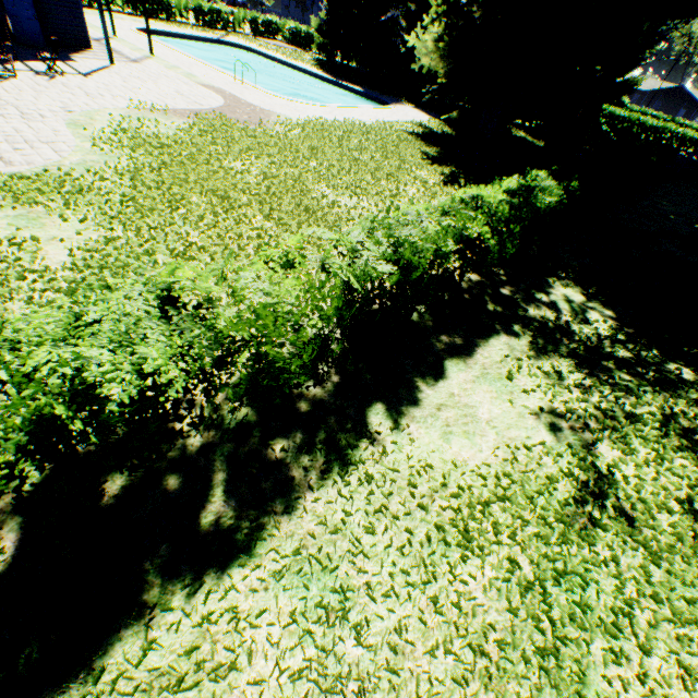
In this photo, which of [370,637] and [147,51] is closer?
[370,637]

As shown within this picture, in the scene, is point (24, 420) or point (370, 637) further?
point (370, 637)

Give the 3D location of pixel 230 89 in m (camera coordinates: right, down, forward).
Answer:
(-5.98, -13.08, 17.62)

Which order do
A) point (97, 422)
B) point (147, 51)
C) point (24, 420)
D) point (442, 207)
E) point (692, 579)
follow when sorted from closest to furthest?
point (24, 420) → point (97, 422) → point (692, 579) → point (442, 207) → point (147, 51)

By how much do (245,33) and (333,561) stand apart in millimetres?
53252

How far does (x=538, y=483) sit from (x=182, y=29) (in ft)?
146

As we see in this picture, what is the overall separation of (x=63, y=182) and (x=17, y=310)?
4.33 meters

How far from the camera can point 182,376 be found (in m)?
2.98

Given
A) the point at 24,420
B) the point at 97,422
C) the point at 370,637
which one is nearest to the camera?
the point at 24,420

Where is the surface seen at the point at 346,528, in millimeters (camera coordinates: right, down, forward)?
(-27, 1805, 3512)

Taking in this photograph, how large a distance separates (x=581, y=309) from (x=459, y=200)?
3900 mm

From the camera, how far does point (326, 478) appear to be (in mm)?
3918

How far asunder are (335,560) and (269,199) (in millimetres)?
8513

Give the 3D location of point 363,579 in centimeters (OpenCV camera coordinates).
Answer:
(13, 210, 318)

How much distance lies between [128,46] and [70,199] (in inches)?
829

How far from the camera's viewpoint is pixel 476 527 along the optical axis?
358 centimetres

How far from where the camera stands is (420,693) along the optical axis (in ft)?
8.46

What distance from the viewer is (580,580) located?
11.1ft

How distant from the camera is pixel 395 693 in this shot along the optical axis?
2619 millimetres

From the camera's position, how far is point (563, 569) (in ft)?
11.0

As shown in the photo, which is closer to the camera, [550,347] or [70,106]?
[550,347]

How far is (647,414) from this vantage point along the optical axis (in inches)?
206

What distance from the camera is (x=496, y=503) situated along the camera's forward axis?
12.9 ft
